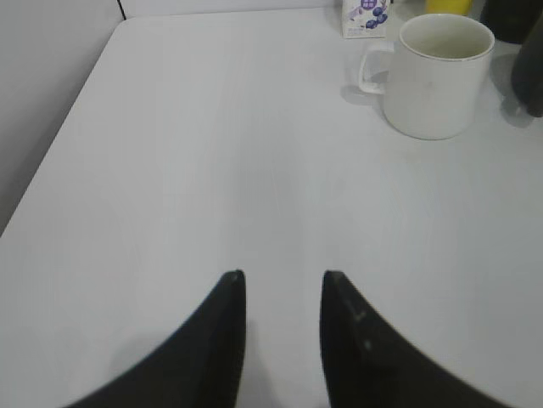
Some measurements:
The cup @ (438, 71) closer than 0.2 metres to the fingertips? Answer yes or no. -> no
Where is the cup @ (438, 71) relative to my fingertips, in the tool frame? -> right 0.138 metres, up 0.038 metres, forward 0.271 metres
